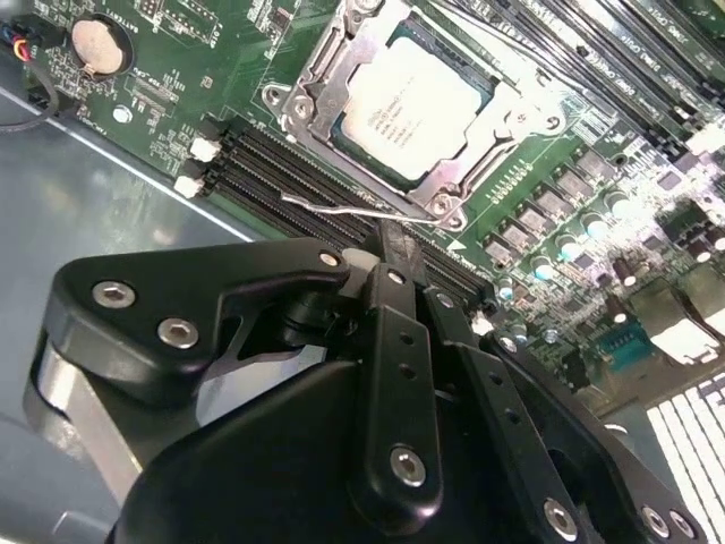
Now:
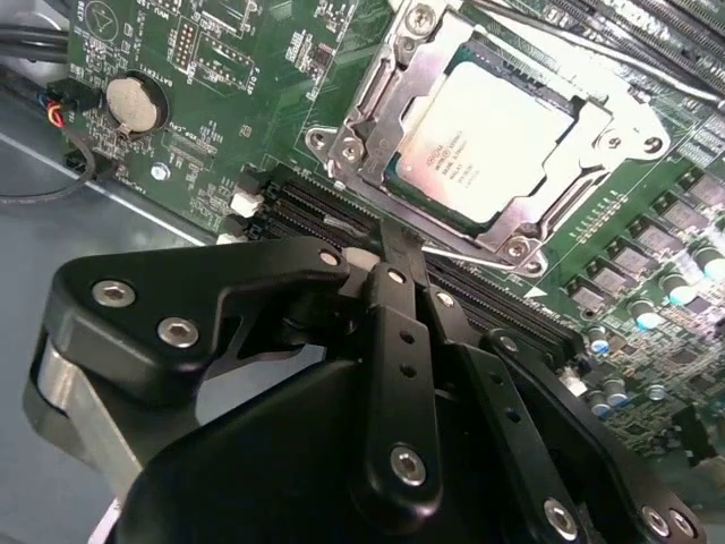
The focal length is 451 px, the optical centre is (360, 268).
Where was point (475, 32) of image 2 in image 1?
[412, 12]
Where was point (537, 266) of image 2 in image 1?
[458, 222]
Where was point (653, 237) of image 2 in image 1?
[549, 200]
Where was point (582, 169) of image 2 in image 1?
[496, 139]
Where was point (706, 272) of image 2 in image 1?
[589, 233]
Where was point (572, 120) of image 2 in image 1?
[489, 96]
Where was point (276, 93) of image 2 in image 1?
[237, 49]
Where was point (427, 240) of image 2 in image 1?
[366, 194]
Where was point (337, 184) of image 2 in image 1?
[288, 137]
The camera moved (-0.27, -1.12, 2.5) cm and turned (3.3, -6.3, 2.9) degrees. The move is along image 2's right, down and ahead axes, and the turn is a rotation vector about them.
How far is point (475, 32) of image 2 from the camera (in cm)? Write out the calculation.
In image 1: (412, 12)
Lens distortion: small
Without the rotation = (412, 12) rotated by (-3.3, 6.3, -2.9) degrees = (448, 38)
Disparity in x = 448 - 475 = -27 px
Pixels from centre = 448 - 360 = 88 px
Depth = (focal length * move right - pixels from centre * move ahead) / disparity = (451 * (-0.27) - 88 * 2.5) / (-27) = (-121.77 - 220) / (-27) = -341.77 / (-27) = 12.7 cm
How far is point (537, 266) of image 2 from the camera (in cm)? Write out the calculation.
In image 1: (458, 222)
Lens distortion: small
Without the rotation = (458, 222) rotated by (-3.3, 6.3, -2.9) degrees = (509, 241)
Disparity in x = 509 - 537 = -28 px
Pixels from centre = 509 - 360 = 149 px
Depth = (focal length * move right - pixels from centre * move ahead) / disparity = (451 * (-0.27) - 149 * 2.5) / (-28) = (-121.77 - 372.5) / (-28) = -494.27 / (-28) = 17.7 cm
